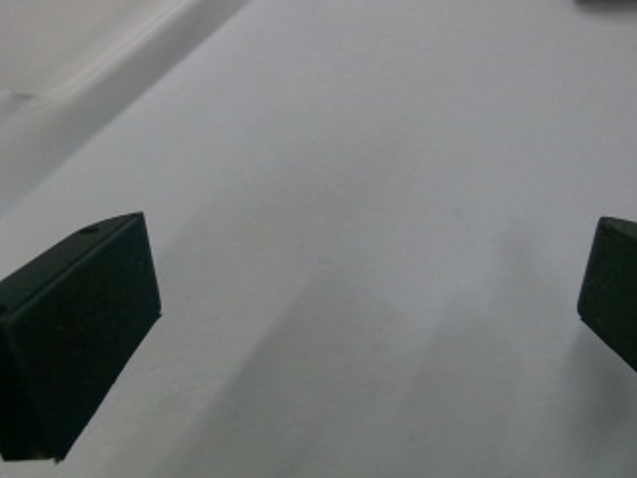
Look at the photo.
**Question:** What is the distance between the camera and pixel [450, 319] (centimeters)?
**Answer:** roughly 12.0 centimetres

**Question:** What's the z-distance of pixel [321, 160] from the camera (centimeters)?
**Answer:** roughly 15.6 centimetres

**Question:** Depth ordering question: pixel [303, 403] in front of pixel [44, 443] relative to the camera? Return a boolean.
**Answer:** false

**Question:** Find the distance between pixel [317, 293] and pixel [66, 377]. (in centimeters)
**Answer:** roughly 7.6 centimetres

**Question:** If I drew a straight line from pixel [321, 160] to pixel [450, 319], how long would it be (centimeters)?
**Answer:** roughly 7.2 centimetres

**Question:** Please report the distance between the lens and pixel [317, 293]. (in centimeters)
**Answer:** roughly 13.2 centimetres

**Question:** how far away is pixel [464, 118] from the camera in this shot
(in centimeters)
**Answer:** roughly 15.2 centimetres

